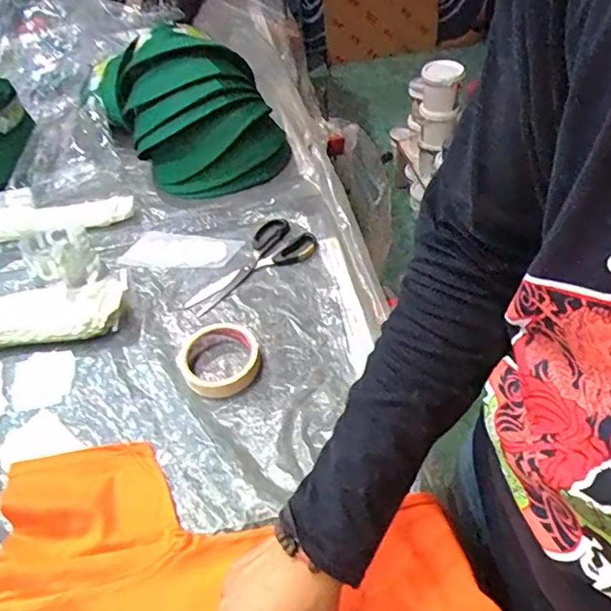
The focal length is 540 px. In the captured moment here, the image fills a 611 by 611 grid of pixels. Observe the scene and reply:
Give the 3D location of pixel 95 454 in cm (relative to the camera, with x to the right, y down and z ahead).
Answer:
(-22.4, 15.9, 57.7)

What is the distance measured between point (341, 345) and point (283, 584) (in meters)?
0.31

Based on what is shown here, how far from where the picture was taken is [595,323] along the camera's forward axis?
0.26m

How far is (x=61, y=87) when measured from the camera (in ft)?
3.68

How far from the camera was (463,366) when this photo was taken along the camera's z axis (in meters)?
0.39

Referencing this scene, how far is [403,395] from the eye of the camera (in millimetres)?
394

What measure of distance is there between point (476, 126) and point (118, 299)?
536 mm

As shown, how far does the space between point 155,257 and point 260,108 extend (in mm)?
313

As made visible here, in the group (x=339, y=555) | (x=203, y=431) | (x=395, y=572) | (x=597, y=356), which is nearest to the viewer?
(x=597, y=356)

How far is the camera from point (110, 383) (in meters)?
0.65

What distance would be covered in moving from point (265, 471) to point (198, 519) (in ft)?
0.26

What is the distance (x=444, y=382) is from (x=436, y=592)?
0.19 m

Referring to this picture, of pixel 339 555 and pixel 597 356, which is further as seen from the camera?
pixel 339 555

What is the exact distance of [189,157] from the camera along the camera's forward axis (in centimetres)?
87.0

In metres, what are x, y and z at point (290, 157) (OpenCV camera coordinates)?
(-0.026, -0.259, 0.944)

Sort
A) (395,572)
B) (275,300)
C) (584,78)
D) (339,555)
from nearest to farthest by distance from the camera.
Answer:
1. (584,78)
2. (339,555)
3. (395,572)
4. (275,300)

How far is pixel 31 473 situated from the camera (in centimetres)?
56.0

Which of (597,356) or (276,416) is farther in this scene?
(276,416)

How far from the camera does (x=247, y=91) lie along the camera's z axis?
2.929 feet

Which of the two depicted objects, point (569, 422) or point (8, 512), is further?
point (8, 512)

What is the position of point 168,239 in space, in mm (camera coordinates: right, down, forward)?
(-212, -102, 834)

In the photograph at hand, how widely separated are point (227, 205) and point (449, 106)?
115.3 centimetres

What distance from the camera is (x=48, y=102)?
3.738ft
